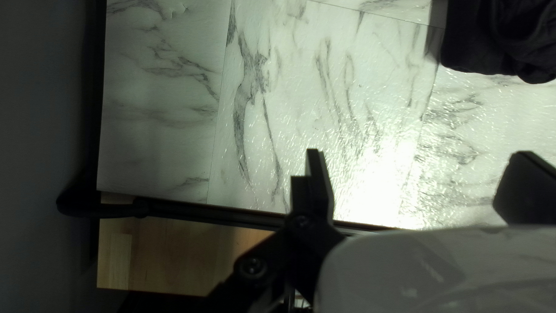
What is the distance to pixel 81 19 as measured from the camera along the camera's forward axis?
1.273 ft

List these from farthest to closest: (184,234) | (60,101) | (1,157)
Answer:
(184,234) > (60,101) > (1,157)

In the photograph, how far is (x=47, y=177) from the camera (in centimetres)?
37.1

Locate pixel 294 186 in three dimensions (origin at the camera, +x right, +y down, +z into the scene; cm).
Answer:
(0.6, 0.9, 12.7)

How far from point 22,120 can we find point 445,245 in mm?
392

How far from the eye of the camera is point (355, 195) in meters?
0.49

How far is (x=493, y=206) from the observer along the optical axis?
14.6 centimetres

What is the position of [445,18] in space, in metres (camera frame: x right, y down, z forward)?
(0.236, -0.207, 0.443)

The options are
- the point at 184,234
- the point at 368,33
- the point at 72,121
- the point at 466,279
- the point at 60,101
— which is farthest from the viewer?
the point at 184,234

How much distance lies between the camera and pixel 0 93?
0.29 metres

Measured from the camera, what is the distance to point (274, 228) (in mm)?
481

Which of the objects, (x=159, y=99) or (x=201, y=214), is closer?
(x=159, y=99)

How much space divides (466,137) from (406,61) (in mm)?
156

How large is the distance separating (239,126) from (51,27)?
9.49 inches

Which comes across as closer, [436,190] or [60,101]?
[60,101]

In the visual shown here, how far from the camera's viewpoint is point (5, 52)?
0.29 meters

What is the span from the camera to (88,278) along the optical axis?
50.4cm

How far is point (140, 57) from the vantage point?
1.373ft

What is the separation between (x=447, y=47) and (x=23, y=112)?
0.52 m

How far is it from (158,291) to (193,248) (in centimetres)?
9.6

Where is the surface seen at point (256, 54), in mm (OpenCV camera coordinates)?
(-32, -152, 432)

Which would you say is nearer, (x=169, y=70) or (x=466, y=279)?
(x=466, y=279)

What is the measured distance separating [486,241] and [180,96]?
42.2 centimetres
